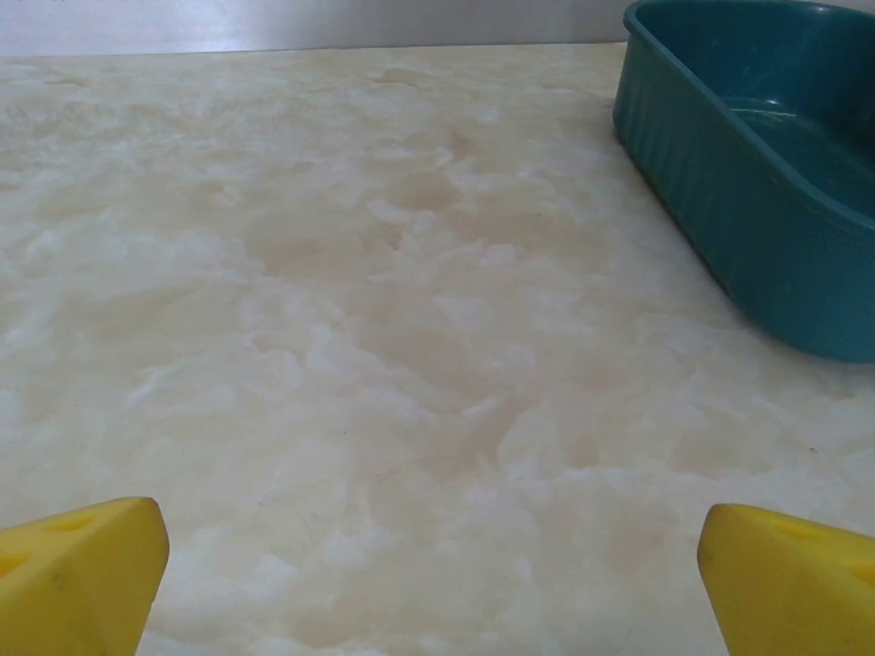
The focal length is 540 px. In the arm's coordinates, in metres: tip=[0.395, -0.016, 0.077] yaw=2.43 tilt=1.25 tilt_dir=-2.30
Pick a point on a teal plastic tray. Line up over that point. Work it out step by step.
Teal plastic tray: at (745, 105)
Spot straight below the gripper: (414, 638)
Offset right in the image ≈ 0.209 m
Offset up in the image ≈ 0.317 m
Image right, in the arm's axes = (cos(yaw), sin(yaw)) = (cos(2.43), sin(2.43)) = (-0.757, 0.653)
Image up, in the arm's axes = (-sin(yaw), cos(yaw)) = (-0.653, -0.757)
Move = offset right × image right + offset up × image up = 0.209 × (-0.757, 0.653) + 0.317 × (-0.653, -0.757) = (-0.365, -0.103) m
New position = tip + move = (0.395, -0.016) + (-0.365, -0.103) = (0.030, -0.119) m
Distance to move = √((-0.365)² + (-0.103)²) = 0.379 m
Lined up to begin with (within 0.02 m)? 0.379 ≥ 0.02, so no
